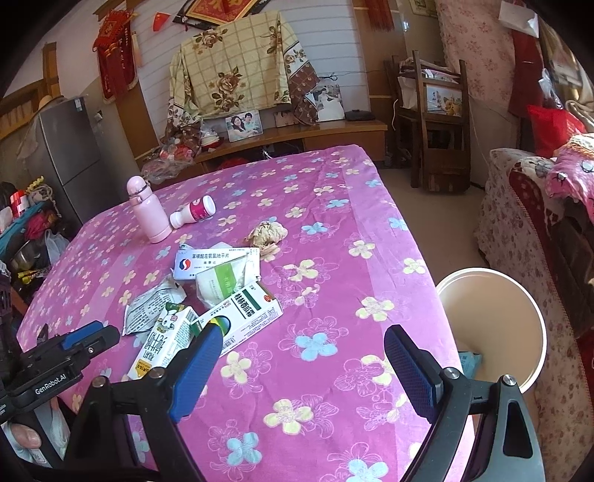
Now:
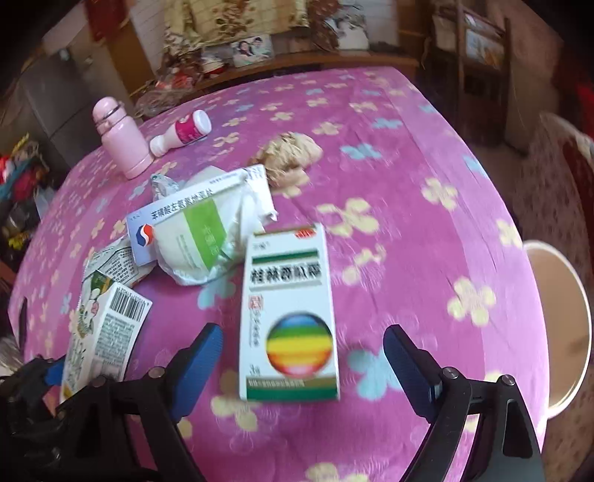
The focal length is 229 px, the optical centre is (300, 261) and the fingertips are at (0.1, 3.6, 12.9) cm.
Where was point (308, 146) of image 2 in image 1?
[278, 230]
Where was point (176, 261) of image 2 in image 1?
[208, 294]
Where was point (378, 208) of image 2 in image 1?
[318, 264]
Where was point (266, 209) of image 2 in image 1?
[257, 271]
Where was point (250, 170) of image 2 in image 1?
[251, 249]
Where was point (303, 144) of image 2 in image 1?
[275, 229]
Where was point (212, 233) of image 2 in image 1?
[229, 280]
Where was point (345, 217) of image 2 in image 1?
[298, 271]
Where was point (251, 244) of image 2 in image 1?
[247, 287]
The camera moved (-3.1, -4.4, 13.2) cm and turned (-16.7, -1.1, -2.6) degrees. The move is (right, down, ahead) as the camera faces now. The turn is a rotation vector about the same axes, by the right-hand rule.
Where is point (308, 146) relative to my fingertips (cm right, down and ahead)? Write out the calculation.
In image 1: (278, 230)
Lens distortion: too large to triangulate
Depth by eye: about 19.1 cm
Right of the camera: about 0.7 cm
Down from the camera: about -10.6 cm
Offset = (right, down, depth) - fingertips = (0.7, -10.6, 19.1) - (0.1, 3.6, 12.9) = (0.6, -14.2, 6.2) cm
Between the fingers? no
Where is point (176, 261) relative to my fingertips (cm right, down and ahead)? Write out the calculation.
In image 1: (208, 294)
Lens distortion: large, but it has little effect on this depth
Corrected for the turn = (208, 294) rotated by (16.7, 1.1, 2.6) degrees = (213, 223)
Shift in y = 223 - 261 = -38 px
Pixels from centre = 223 - 261 = -38 px
Depth = (focal length * move down - pixels from centre * move ahead) / shift = (229 * (-4.4) - (-38) * 13.2) / (-38) = (-1007.6 - (-501.6)) / (-38) = -506 / (-38) = 13.3 cm
Right of the camera: about -8.1 cm
Down from the camera: about 0.0 cm
Offset = (right, down, depth) - fingertips = (-8.1, 0.0, 13.3) - (0.1, 3.6, 12.9) = (-8.2, -3.6, 0.4) cm
Between the fingers? no
